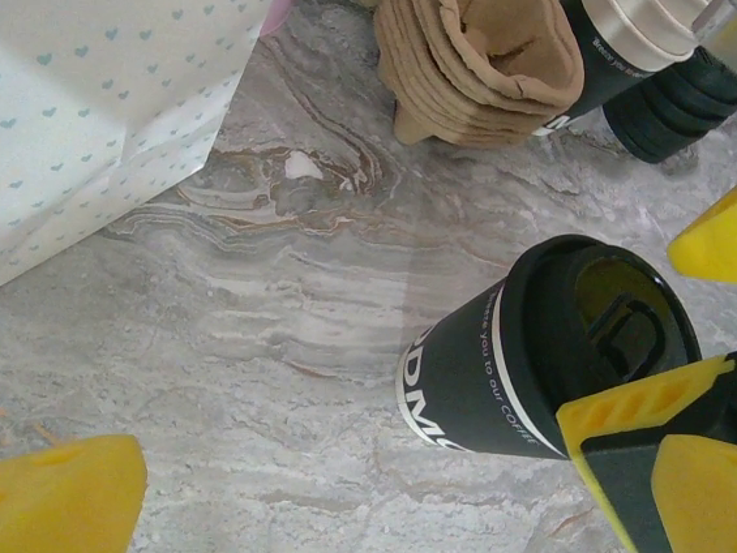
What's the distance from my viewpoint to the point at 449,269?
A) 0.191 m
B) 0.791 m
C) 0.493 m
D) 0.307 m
D) 0.307 m
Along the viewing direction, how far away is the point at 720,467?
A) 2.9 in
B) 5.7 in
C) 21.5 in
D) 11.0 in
A) 2.9 in
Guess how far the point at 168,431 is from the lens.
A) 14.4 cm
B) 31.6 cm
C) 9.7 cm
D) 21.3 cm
D) 21.3 cm
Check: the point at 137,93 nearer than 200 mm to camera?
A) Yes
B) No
A) Yes
